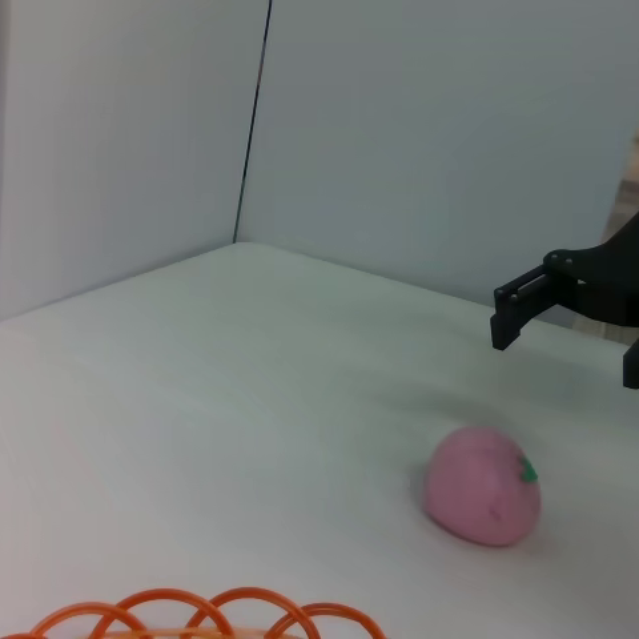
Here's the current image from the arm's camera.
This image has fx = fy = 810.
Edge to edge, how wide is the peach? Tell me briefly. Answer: Probably around 5.7cm.
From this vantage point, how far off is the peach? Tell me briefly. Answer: About 39.6cm.
